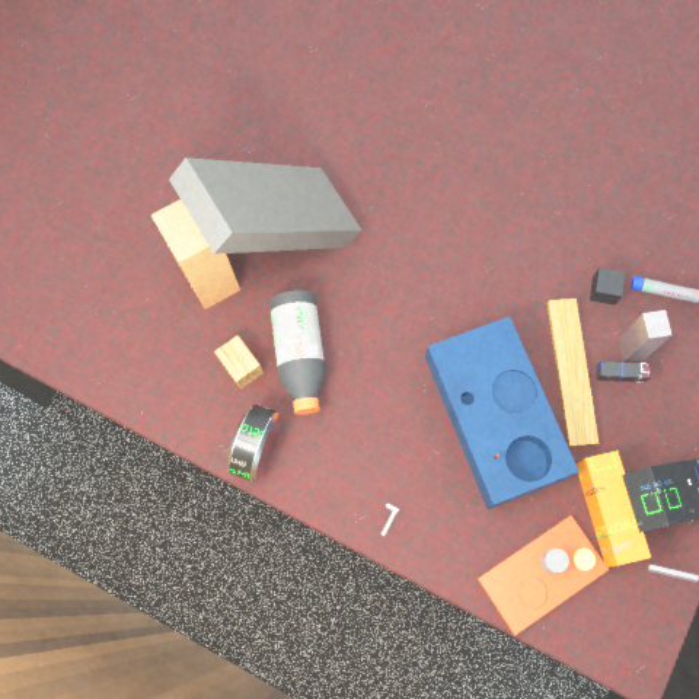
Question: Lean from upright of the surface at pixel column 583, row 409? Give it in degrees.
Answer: 90°

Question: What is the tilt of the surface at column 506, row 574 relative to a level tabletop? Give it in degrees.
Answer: 0°

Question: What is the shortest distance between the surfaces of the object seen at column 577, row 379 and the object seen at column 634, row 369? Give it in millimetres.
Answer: 12 millimeters

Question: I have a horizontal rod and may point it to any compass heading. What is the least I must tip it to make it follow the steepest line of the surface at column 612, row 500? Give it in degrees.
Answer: 0°

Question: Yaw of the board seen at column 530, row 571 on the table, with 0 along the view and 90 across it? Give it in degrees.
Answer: 61°

